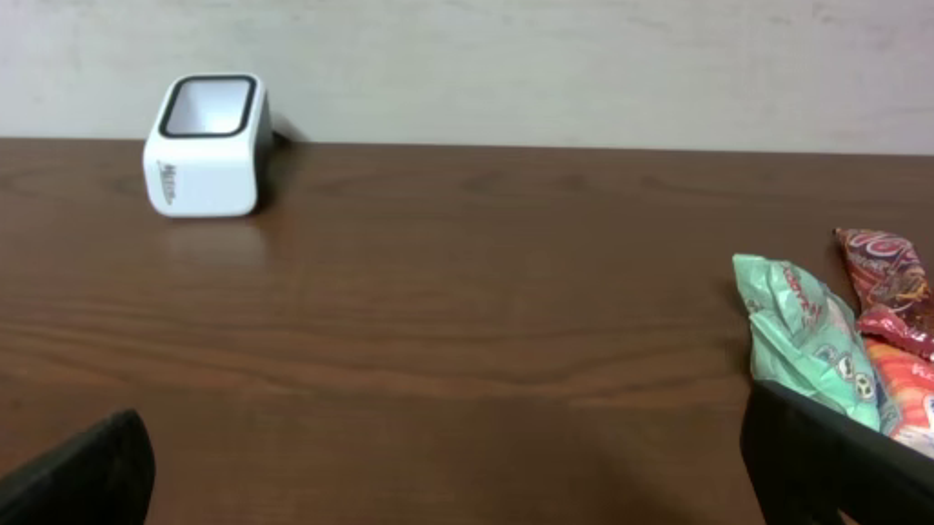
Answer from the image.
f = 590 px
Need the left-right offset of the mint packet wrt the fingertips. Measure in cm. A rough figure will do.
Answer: Right by 18 centimeters
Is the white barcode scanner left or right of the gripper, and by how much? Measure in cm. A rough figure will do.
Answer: Left by 17 centimeters
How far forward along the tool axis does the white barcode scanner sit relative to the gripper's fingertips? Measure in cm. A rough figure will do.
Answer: About 37 centimeters
